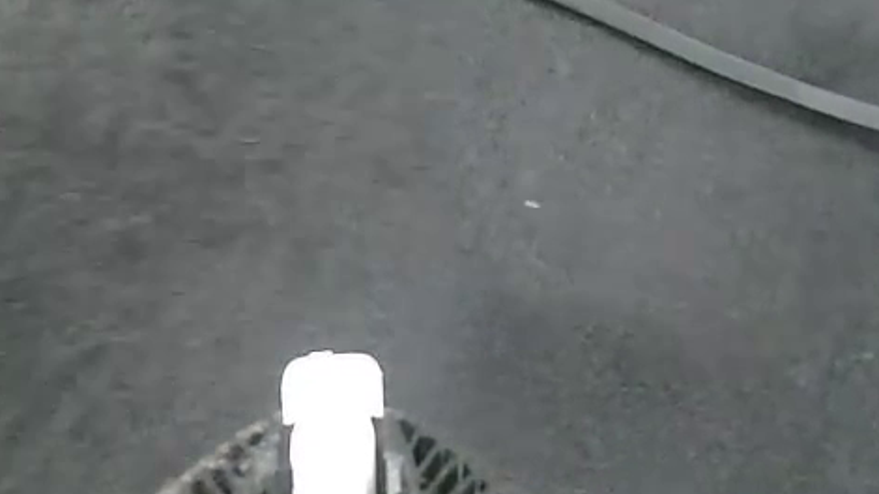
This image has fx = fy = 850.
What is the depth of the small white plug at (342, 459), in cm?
12.1
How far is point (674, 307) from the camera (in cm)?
18.3
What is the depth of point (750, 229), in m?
0.18
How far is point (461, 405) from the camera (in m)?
0.18
